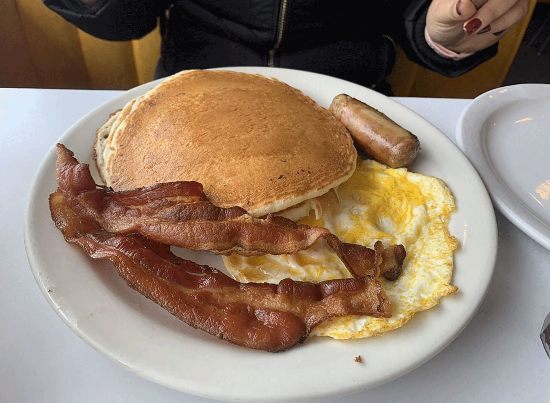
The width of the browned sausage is 27 mm.
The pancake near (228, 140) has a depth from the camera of 402 mm.
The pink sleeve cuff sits 547 mm from the camera.
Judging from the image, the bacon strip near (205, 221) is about 196 mm long.
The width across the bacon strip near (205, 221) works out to 35 mm.
